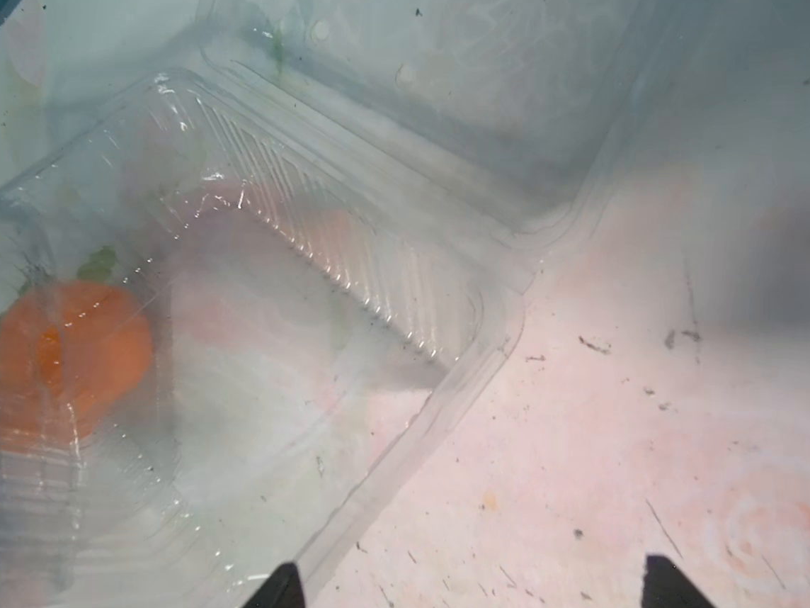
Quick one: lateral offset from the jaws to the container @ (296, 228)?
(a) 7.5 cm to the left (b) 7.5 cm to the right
a

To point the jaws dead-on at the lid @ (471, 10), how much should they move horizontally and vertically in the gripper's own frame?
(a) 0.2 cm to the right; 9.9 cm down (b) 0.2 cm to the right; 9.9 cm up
b

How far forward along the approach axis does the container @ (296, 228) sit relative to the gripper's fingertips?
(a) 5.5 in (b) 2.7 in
a

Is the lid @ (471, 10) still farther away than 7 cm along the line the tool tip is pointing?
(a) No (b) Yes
b

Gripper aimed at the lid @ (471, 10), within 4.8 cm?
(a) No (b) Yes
a

